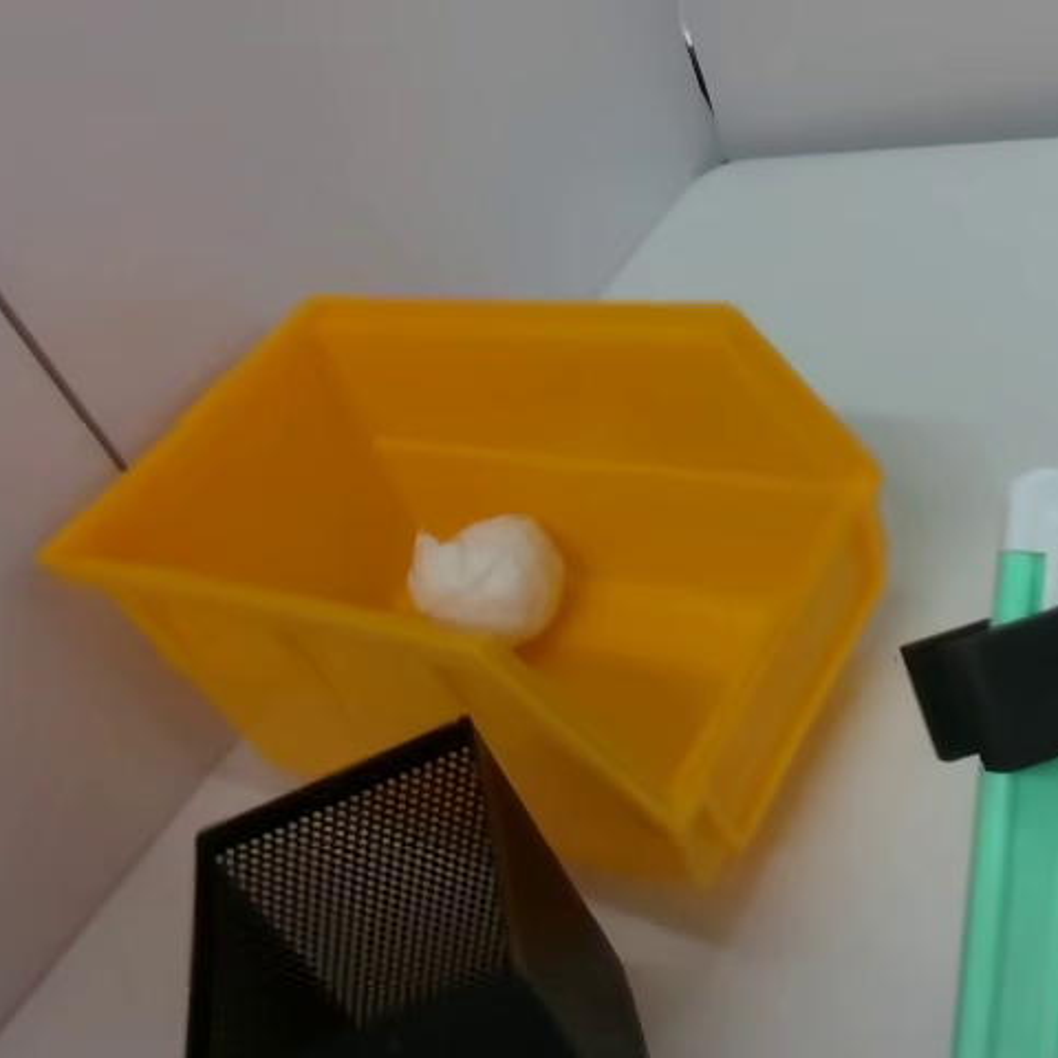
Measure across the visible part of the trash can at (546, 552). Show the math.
Physical size ≈ 23.7 cm
Edges: (172, 429), (851, 652)
Size in the image = √((851 − 172)² + (652 − 429)²) = 715 px
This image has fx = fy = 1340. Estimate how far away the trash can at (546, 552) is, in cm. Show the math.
Depth = focal length × physical size / size in the image = 1340 × 23.7 / 715 = 44.4 cm
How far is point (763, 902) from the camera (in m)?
0.39
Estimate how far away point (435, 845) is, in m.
0.33
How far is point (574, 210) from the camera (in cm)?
65.4
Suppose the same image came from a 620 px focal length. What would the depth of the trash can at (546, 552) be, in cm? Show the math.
Depth = focal length × physical size / size in the image = 620 × 23.7 / 715 = 20.6 cm
